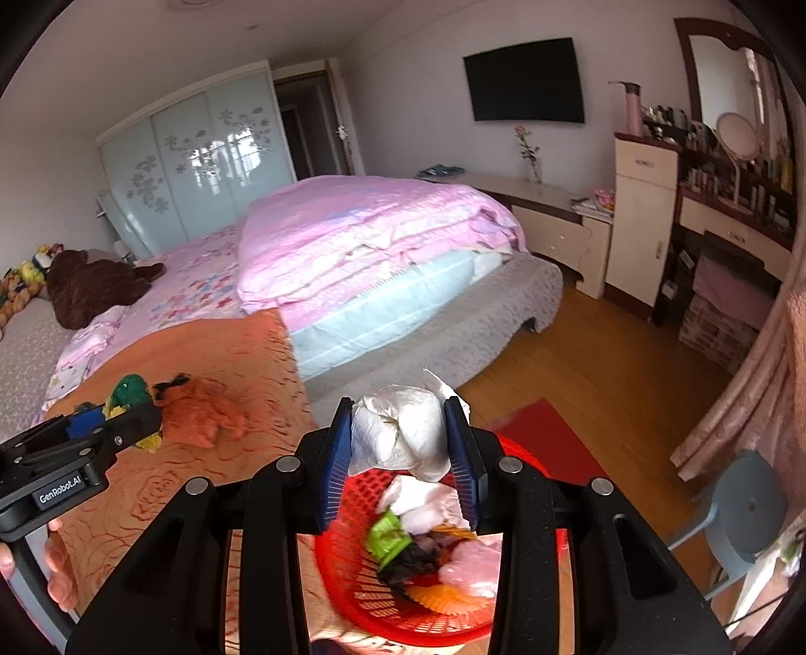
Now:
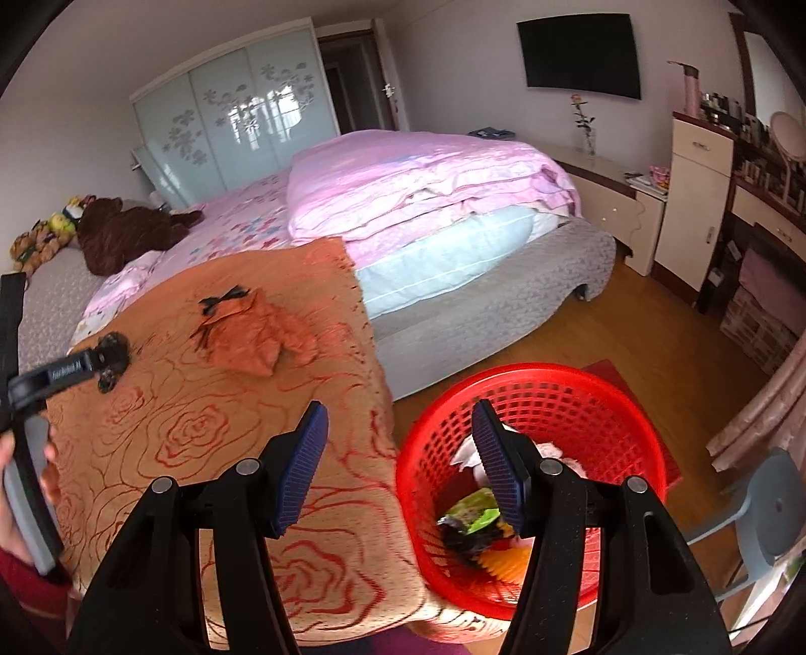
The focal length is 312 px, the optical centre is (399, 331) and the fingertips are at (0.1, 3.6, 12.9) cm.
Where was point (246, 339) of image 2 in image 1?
[190, 419]
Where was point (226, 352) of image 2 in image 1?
[176, 429]
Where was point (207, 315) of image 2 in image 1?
[159, 399]
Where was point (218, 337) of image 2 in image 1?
[170, 416]
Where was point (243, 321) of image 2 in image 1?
[187, 404]
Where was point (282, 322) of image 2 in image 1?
[217, 406]
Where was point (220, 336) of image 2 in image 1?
[171, 415]
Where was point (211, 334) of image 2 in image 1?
[164, 413]
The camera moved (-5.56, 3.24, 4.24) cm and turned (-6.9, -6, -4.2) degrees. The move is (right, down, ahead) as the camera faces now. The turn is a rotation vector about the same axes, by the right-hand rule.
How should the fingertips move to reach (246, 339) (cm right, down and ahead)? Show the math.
Same point in image 1: (190, 419)
Lens distortion: too large to triangulate
Estimated depth ≈ 21.1 cm
Right of the camera ≈ -11.4 cm
Down from the camera ≈ 0.6 cm
From the fingertips = (right, down, depth) - fingertips = (-11.4, 0.6, 21.1) - (0.1, 3.6, 12.9) = (-11.5, -3.0, 8.2) cm
If I closed now, would that point be between the fingertips? no
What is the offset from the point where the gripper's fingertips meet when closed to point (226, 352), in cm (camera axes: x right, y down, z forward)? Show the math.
Same point in image 1: (176, 429)
Lens distortion: too large to triangulate
Estimated depth ≈ 20.7 cm
Right of the camera ≈ -13.0 cm
Down from the camera ≈ 1.6 cm
From the fingertips = (right, down, depth) - fingertips = (-13.0, 1.6, 20.7) - (0.1, 3.6, 12.9) = (-13.1, -2.0, 7.8) cm
If I closed now, would that point be between the fingertips? no
